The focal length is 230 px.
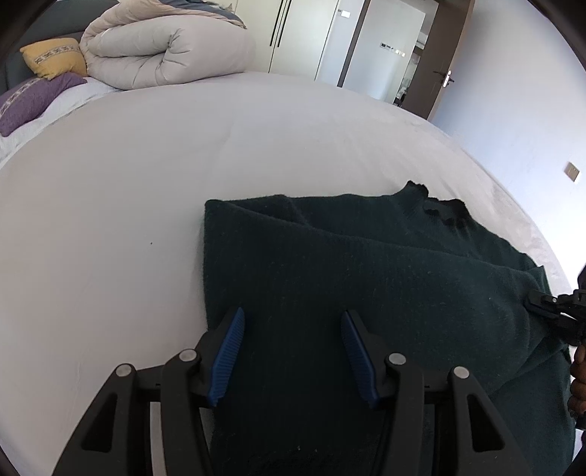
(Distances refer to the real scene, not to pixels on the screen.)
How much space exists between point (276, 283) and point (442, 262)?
0.407ft

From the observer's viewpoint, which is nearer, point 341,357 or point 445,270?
point 341,357

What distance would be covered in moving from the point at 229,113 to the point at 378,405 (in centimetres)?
47.4

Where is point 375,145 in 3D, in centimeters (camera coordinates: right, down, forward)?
(15.3, -17.3, 38.9)

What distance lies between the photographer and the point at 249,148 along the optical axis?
279mm

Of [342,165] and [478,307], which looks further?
[342,165]

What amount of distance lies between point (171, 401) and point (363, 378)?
0.062 metres

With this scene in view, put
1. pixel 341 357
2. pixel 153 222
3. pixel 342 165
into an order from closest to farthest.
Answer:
pixel 341 357, pixel 153 222, pixel 342 165

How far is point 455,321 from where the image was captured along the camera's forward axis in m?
0.112

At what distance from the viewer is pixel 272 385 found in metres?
0.081

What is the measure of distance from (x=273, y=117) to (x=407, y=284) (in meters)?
0.387

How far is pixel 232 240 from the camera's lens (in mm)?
128

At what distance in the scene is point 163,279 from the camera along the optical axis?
130 mm

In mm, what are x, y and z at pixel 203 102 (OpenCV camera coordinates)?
(-207, -321, 449)

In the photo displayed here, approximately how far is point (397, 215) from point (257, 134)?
241 mm

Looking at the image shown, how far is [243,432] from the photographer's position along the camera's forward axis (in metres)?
0.065

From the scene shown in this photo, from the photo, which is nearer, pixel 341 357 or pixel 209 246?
pixel 341 357

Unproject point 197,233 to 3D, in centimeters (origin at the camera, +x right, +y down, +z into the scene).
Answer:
(-7.2, -0.4, 16.3)

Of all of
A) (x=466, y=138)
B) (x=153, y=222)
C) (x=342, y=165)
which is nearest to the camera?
(x=153, y=222)

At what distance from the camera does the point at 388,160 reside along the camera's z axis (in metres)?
0.350

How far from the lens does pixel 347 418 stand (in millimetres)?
74

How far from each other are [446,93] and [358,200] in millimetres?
2152

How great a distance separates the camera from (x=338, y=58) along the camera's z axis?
184.8 cm
